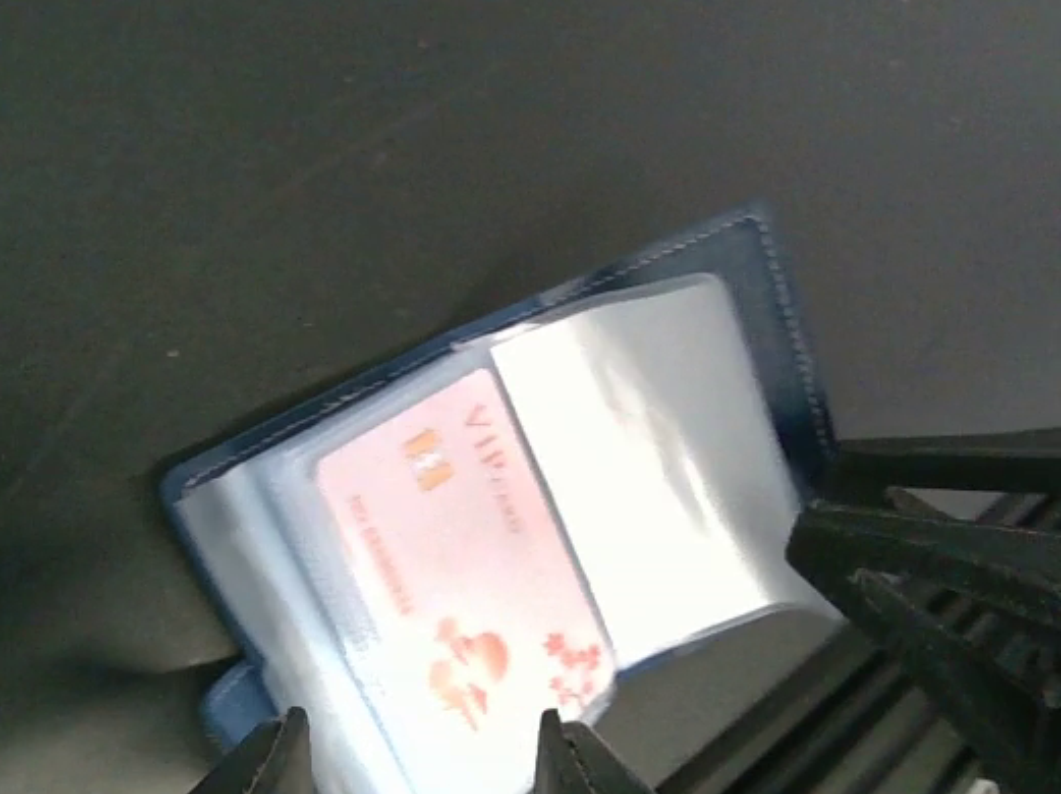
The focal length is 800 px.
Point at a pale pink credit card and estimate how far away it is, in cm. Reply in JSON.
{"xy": [491, 640], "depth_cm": 17.8}
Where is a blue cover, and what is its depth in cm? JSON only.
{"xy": [229, 711], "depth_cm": 15.6}
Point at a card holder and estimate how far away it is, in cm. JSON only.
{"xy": [243, 497], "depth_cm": 15.1}
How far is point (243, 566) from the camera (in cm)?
15.1
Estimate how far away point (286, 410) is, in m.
0.171
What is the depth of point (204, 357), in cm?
16.2
